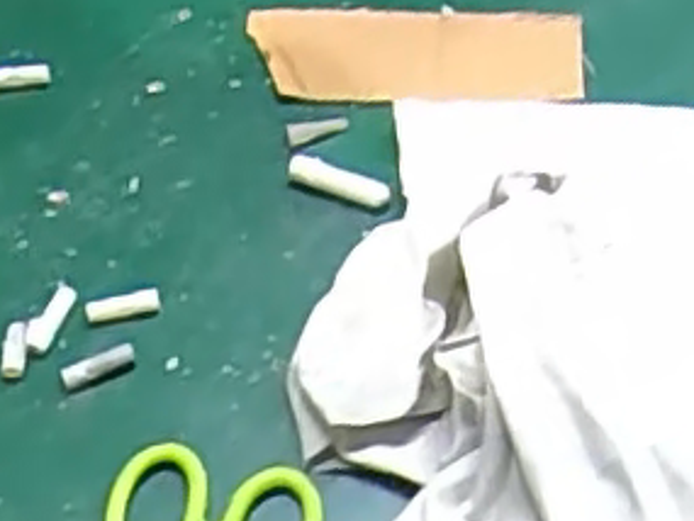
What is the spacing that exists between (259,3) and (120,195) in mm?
95

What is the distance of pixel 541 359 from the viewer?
1.202ft

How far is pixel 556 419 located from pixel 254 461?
0.097 m

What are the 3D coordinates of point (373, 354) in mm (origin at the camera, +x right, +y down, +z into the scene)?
(8, 27, 405)

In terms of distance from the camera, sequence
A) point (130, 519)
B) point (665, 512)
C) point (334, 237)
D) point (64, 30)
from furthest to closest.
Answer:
point (64, 30) → point (334, 237) → point (130, 519) → point (665, 512)

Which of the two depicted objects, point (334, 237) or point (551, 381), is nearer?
point (551, 381)

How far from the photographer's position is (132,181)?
47.1cm

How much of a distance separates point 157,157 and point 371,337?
11.2 cm

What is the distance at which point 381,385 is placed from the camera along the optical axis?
1.317 ft

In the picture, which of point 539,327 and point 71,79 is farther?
point 71,79

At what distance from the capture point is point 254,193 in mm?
469

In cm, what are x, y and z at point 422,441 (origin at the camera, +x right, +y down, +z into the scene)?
(2.2, 5.3, 41.7)

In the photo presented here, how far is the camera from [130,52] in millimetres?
501

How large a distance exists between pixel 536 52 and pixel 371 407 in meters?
0.152

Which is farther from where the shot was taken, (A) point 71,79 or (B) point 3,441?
(A) point 71,79

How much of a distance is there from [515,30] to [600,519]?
199 mm

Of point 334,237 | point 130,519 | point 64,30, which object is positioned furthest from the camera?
point 64,30

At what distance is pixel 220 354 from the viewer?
439 mm

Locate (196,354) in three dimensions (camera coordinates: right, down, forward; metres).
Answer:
(-0.046, 0.029, 0.440)

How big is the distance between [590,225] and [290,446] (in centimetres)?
11.0

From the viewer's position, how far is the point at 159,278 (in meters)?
0.452

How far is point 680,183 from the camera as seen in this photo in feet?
1.329

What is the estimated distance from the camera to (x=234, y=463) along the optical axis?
16.35 inches
